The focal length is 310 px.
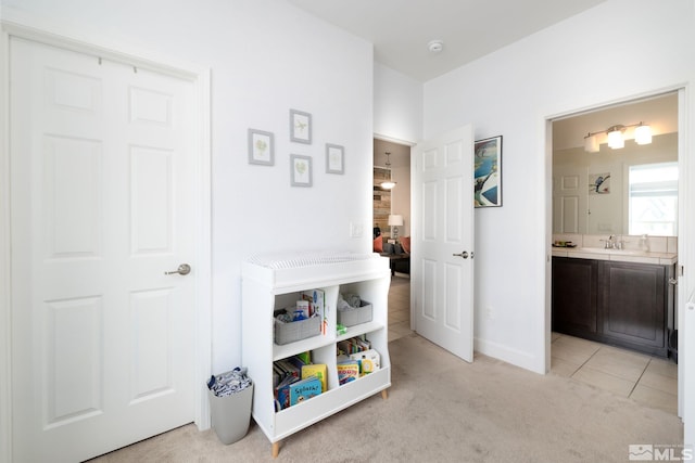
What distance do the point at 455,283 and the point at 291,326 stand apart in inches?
62.8

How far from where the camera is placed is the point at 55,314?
1.49 m

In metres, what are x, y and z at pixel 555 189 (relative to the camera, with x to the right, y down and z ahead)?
(2.75, -0.56, 4.13)

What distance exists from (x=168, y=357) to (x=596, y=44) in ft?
11.1

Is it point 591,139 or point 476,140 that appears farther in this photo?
point 591,139

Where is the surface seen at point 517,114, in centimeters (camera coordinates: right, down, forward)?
(141, -97, 259)

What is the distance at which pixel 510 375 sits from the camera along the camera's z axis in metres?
2.41

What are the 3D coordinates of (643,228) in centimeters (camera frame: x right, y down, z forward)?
(328, -4, 346)

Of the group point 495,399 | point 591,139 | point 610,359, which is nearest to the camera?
point 495,399

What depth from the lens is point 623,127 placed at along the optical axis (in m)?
3.26

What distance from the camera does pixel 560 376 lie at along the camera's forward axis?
238 cm

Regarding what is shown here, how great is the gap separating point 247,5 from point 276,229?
1378 mm

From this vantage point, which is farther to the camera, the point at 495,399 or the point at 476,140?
the point at 476,140

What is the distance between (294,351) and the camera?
5.58 feet

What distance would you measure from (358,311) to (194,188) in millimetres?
1255

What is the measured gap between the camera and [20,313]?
4.65 ft

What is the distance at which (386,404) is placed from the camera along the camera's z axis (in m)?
2.02

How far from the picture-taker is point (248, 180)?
1.93m

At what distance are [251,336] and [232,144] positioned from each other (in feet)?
3.70

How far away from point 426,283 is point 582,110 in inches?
73.4

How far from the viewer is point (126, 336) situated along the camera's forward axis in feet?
5.41

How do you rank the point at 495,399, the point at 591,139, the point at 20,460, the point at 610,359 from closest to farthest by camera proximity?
1. the point at 20,460
2. the point at 495,399
3. the point at 610,359
4. the point at 591,139

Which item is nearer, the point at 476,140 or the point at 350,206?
the point at 350,206
